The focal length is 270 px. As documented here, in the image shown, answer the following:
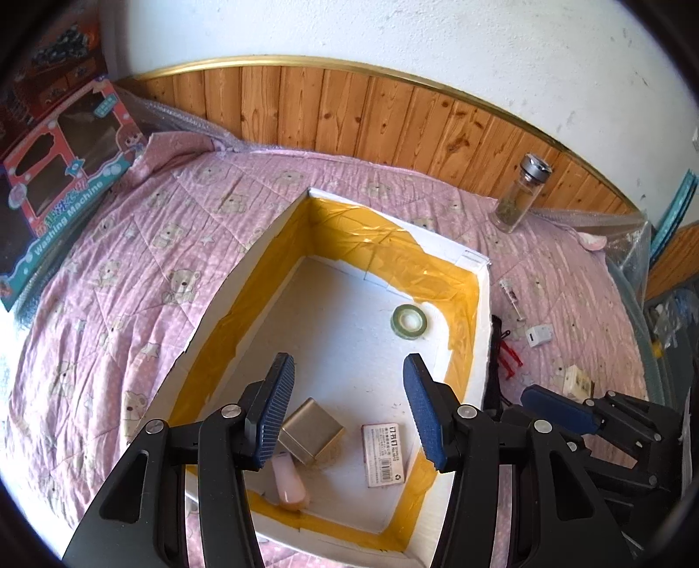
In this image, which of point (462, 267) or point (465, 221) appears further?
point (465, 221)

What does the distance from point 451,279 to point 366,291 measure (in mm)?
115

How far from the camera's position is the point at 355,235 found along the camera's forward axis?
316 millimetres

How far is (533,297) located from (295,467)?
477 mm

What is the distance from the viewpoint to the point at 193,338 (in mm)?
177

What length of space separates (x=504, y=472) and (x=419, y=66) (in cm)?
69.8

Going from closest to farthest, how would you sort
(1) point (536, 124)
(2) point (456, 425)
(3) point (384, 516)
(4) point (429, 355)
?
(2) point (456, 425) → (3) point (384, 516) → (4) point (429, 355) → (1) point (536, 124)

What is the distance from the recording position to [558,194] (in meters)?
0.554

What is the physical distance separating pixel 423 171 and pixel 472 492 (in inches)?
25.81

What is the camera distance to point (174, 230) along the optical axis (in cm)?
37.9

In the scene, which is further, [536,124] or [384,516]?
[536,124]

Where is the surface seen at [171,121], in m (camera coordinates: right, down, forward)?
(-0.407, -0.393, 0.438)

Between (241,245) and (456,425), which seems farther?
(241,245)

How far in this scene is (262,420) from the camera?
0.074 m

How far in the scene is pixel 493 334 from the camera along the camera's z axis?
0.316 metres

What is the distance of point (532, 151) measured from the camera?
0.479 metres

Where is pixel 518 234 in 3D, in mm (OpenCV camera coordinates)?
(402, -130, 529)

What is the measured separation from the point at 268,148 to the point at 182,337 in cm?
46.9

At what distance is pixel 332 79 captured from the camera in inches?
16.64

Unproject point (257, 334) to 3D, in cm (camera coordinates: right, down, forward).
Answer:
(-10.5, 5.4, 30.7)

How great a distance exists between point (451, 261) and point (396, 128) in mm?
386

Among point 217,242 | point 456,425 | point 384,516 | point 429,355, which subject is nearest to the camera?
point 456,425

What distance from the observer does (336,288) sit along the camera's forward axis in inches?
14.22
